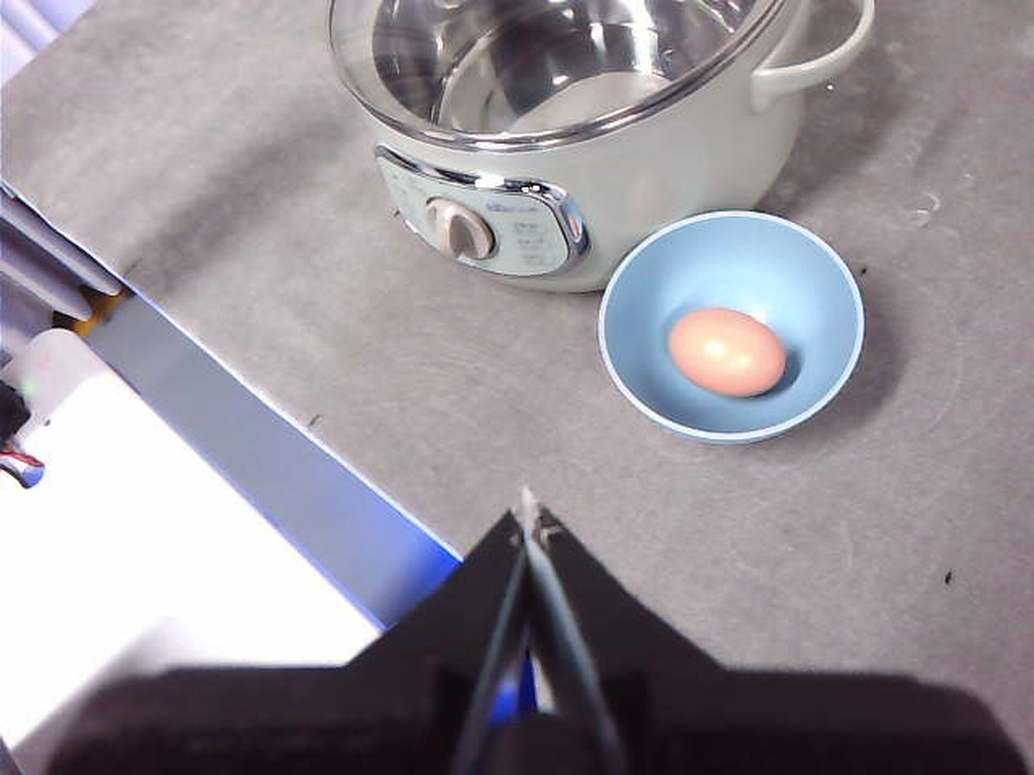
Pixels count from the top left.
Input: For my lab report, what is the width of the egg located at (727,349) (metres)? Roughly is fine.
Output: Around 0.06 metres across.
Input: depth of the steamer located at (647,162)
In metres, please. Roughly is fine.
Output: Its depth is about 0.33 metres.
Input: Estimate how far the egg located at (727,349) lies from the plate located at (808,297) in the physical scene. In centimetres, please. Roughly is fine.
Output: Roughly 5 centimetres in a straight line.
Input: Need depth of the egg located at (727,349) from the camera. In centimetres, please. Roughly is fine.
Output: I'd estimate 36 centimetres.
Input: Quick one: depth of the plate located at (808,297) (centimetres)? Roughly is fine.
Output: The depth is 37 centimetres.
